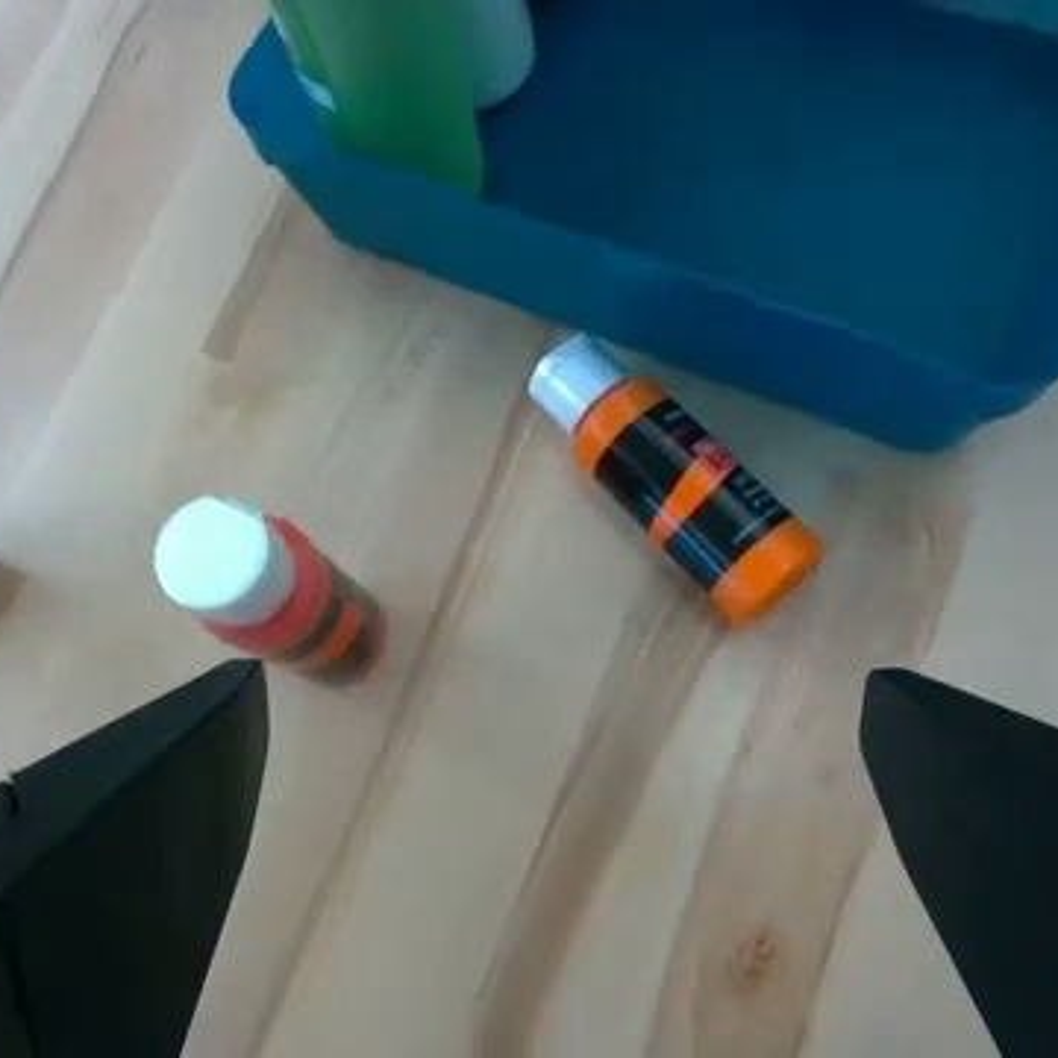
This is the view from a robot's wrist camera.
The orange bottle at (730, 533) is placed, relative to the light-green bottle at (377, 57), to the right in this shot.
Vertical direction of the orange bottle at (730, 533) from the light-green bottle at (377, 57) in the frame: down
